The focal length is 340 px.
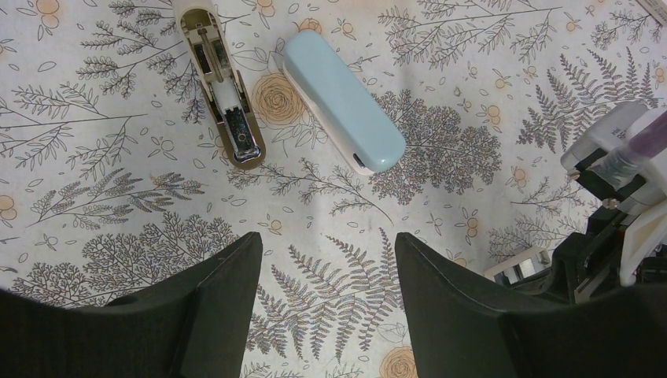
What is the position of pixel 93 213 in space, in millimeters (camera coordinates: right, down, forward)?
(-165, 14, 228)

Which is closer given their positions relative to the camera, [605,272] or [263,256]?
[605,272]

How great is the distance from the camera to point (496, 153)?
11.30 inches

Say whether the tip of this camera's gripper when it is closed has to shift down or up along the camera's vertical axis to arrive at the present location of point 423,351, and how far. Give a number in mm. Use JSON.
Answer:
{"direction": "down", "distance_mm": 32}

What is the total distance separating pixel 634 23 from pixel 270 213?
371mm

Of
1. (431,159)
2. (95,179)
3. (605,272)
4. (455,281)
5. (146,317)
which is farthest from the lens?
(431,159)

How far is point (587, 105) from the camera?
0.994ft

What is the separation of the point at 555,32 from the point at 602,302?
0.337 metres

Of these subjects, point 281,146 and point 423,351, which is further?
point 281,146

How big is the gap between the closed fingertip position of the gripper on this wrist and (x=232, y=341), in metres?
0.060

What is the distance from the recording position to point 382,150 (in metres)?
0.209

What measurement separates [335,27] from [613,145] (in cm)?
19.5

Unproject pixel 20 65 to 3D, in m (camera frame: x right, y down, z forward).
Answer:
(-0.203, -0.082, 0.216)

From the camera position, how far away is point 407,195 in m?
0.272

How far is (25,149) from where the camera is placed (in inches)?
8.61

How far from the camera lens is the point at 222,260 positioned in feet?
0.344

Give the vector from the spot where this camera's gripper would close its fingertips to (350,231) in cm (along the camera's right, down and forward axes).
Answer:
(1.4, 1.2, 11.5)

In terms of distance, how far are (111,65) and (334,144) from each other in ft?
0.532

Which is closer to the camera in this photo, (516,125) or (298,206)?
(298,206)

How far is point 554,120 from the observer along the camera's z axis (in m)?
0.297

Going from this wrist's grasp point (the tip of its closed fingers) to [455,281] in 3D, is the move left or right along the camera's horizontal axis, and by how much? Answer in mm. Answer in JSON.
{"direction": "right", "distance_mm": 34}

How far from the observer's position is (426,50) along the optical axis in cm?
27.1

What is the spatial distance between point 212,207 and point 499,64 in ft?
0.851

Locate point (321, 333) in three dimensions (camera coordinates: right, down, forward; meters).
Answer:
(-0.011, 0.110, 0.263)

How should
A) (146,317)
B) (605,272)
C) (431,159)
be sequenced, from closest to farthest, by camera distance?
(146,317) < (605,272) < (431,159)

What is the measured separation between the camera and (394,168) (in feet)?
0.883

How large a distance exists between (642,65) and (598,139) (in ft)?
0.863
